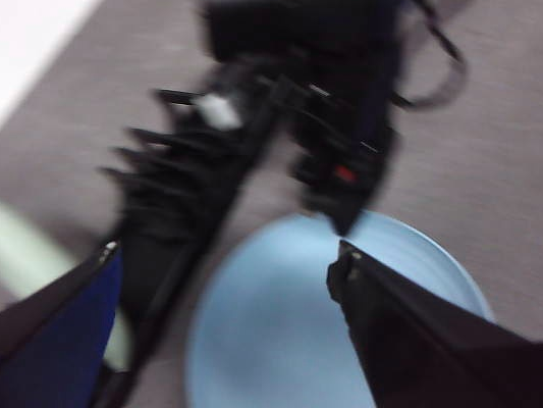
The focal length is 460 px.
(1) What is the projected distance from the fingertips to the light blue plate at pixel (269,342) along the approach direction?
Solution: 18.1 centimeters
(2) you need to point at the light blue plate - up or down in your camera picture?
Solution: Down
(3) Give the lateral move that would center the gripper on the light blue plate.
Solution: Right by 3.2 centimeters
